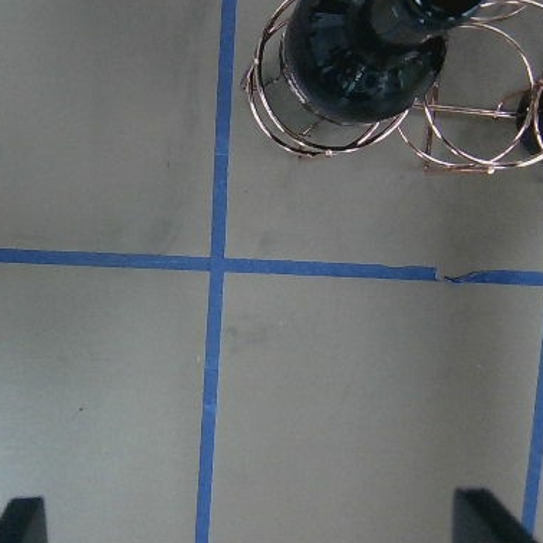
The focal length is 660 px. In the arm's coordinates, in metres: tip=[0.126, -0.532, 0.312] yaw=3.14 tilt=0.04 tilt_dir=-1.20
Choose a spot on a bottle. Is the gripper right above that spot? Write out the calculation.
Bottle: at (362, 42)
Going straight down, the gripper lands at: (221, 320)
Error right in the image ≈ 0.055 m
Error up in the image ≈ 0.141 m
Image right, in the arm's axes = (cos(yaw), sin(yaw)) = (cos(3.14), sin(3.14)) = (-1.000, 0.002)
Image up, in the arm's axes = (-sin(yaw), cos(yaw)) = (-0.002, -1.000)
Move = error right * image right + error up * image up = 0.055 * (-1.000, 0.002) + 0.141 * (-0.002, -1.000) = (-0.055, -0.141) m
New position = tip + move = (0.126, -0.532) + (-0.055, -0.141) = (0.071, -0.673) m
Length of the move = sqrt((-0.055)^2 + (-0.141)^2) = 0.151 m
Lined up (within 0.02 m)? 0.151 >= 0.02, so no
